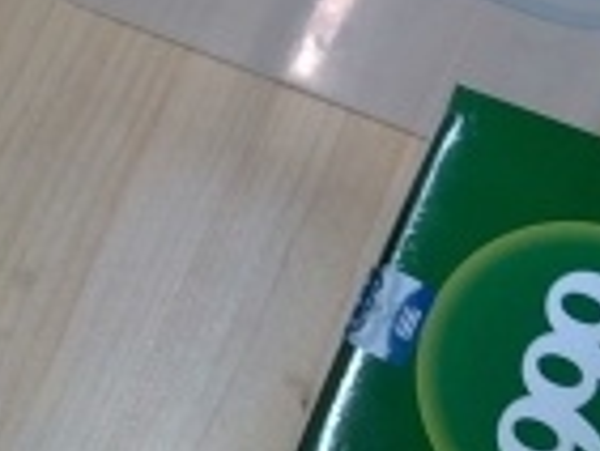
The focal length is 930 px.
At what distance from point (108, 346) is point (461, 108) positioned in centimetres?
11.8

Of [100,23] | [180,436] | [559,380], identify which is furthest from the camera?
[100,23]

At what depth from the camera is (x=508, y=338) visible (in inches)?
6.30

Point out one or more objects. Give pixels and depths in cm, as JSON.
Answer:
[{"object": "box", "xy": [546, 393], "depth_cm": 15.7}]

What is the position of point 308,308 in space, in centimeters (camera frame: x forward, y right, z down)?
(24.1, 0.2, 2.1)

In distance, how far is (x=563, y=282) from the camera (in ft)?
0.533

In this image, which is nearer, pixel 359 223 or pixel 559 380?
pixel 559 380

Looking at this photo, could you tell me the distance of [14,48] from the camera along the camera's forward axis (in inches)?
10.36

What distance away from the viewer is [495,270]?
0.536 ft

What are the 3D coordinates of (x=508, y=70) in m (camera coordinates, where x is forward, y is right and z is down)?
(0.199, 0.044, -0.033)

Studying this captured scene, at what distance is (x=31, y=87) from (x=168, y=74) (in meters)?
0.039

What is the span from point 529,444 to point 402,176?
0.108 meters

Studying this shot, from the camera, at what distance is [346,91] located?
0.797 feet

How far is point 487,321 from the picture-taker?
0.161 meters

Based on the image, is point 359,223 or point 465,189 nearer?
point 465,189

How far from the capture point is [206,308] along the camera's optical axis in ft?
0.794

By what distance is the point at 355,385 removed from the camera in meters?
0.159

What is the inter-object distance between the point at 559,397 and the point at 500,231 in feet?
0.098
